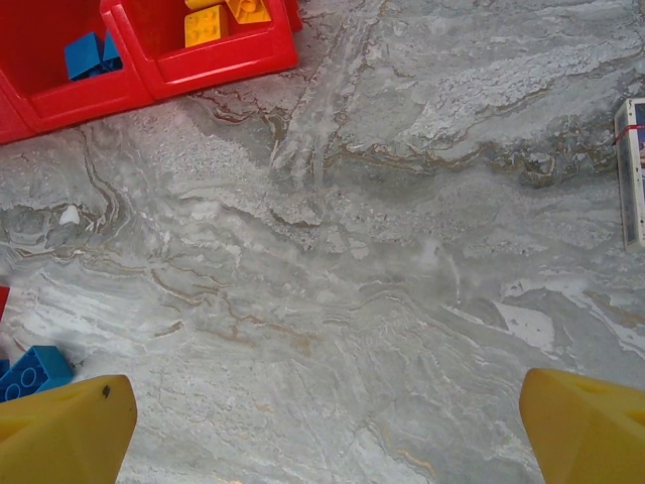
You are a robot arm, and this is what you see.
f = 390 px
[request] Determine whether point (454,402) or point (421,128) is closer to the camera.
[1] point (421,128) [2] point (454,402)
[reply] [2]
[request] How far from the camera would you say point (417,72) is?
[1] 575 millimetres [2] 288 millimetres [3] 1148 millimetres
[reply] [2]
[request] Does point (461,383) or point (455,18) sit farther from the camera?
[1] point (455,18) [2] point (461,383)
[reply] [1]
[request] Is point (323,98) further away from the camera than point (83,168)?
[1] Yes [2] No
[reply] [2]
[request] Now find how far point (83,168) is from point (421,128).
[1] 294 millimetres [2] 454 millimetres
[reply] [1]
